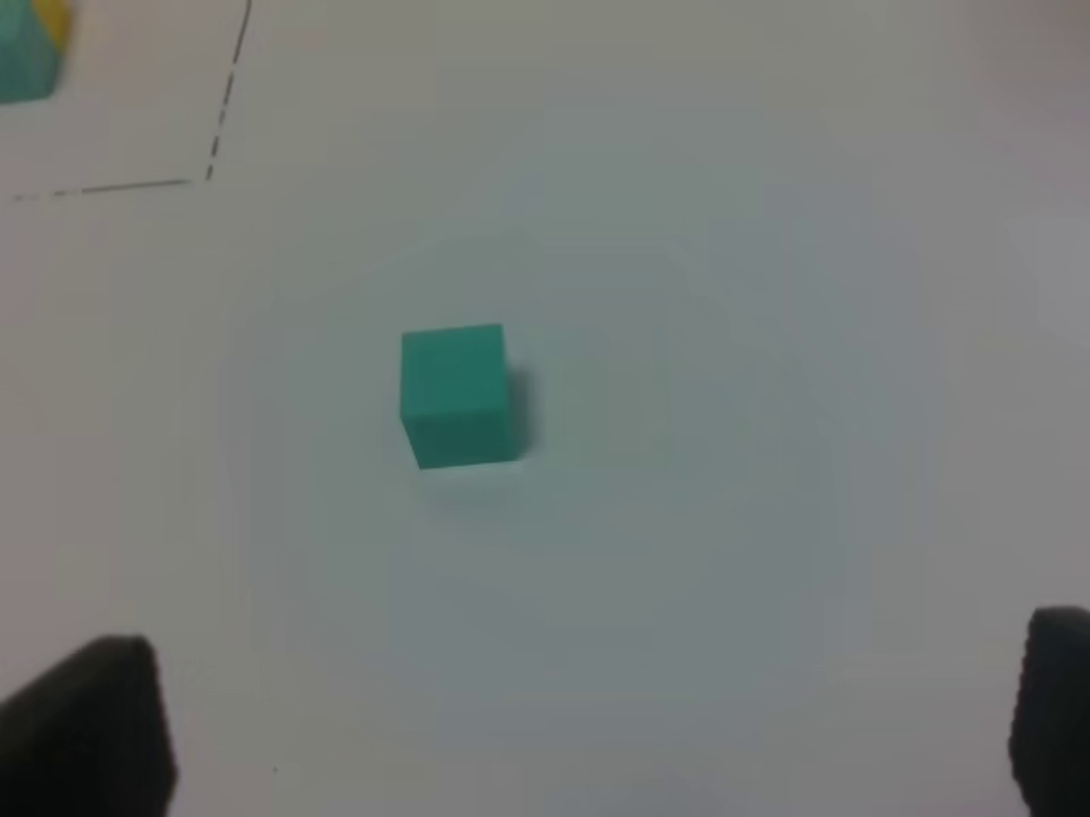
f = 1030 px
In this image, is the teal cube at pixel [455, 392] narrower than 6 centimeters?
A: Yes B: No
A
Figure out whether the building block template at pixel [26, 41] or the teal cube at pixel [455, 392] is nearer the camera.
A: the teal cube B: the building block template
A
